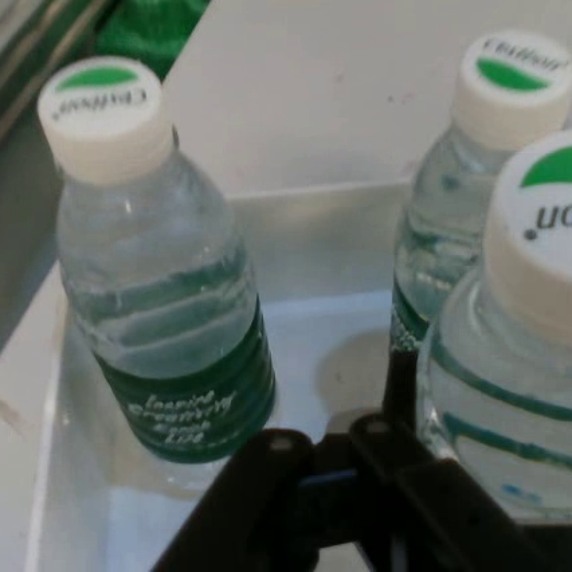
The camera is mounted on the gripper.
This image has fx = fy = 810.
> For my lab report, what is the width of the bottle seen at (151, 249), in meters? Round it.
About 0.05 meters.
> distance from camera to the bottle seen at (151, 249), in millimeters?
About 231 millimeters.
